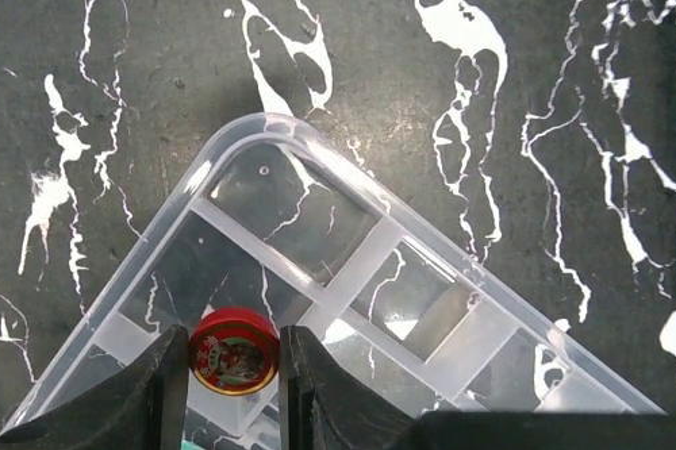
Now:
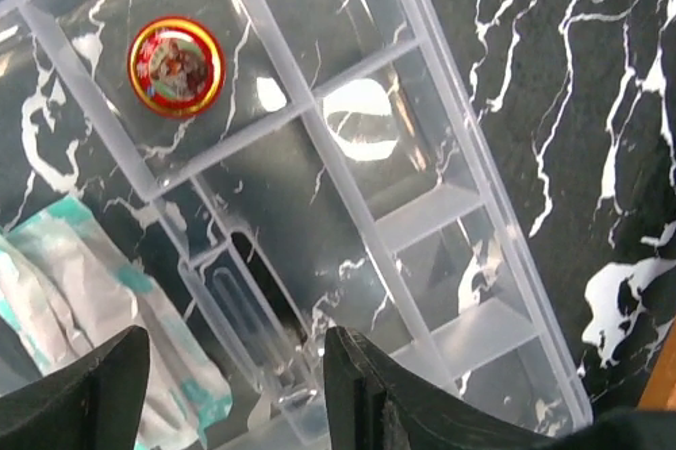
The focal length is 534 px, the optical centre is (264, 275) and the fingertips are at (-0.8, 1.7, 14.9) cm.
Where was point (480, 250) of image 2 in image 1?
[540, 353]
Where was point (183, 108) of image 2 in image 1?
[252, 387]
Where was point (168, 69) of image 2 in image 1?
[227, 363]
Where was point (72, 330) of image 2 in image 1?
out of view
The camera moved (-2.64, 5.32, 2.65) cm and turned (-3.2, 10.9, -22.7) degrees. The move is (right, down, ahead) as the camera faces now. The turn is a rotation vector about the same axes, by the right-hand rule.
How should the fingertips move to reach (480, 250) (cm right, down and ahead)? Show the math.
In image 1: (540, 353)
Lens distortion: small
Corrected for the turn = (540, 353) rotated by (3.2, -10.9, 22.7) degrees = (381, 393)
Disparity in y = 393 − 250 = 143 px
Pixels from centre = 393 − 275 = 118 px
Depth = (focal length × move down − pixels from centre × move ahead) / disparity = (534 × 5.32 − 118 × 2.65) / 143 = (2840.88 − 312.7) / 143 = 2528.18 / 143 = 17.7 cm
Right of the camera = (x − centre x) × depth / focal length = (480 − 264) × 17.7 / 534 = 7.2 cm
Down from the camera = (y − centre y) × depth / focal length = (250 − 275) × 17.7 / 534 = -0.8 cm
Offset = (right, down, depth) − fingertips = (7.2, -0.8, 17.7) − (-0.8, 1.7, 14.9) = (8.0, -2.5, 2.8) cm
Is that point where the fingertips would close? no
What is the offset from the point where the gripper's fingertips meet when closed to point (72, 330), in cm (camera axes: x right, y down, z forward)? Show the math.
In image 1: out of view, so can't triangulate
Depth by eye ≈ 15.5 cm
Right of the camera = (x − centre x) × depth / focal length = (72 − 264) × 15.5 / 534 = -5.6 cm
Down from the camera = (y − centre y) × depth / focal length = (330 − 275) × 15.5 / 534 = 1.6 cm
Offset = (right, down, depth) − fingertips = (-5.6, 1.6, 15.5) − (-0.8, 1.7, 14.9) = (-4.8, -0.1, 0.6) cm
Is that point where the fingertips would close? maybe
